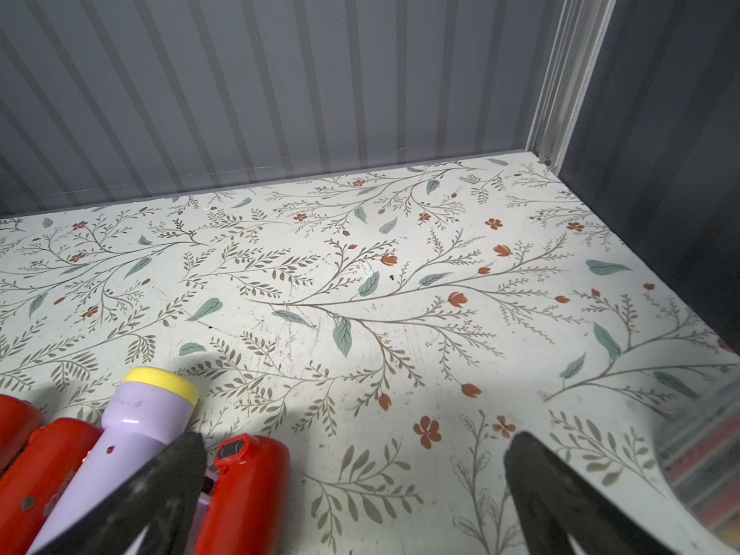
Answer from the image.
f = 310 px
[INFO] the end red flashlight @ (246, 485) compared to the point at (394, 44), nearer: end red flashlight @ (246, 485)
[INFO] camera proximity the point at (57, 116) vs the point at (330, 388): point at (330, 388)
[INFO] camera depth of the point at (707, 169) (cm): 27
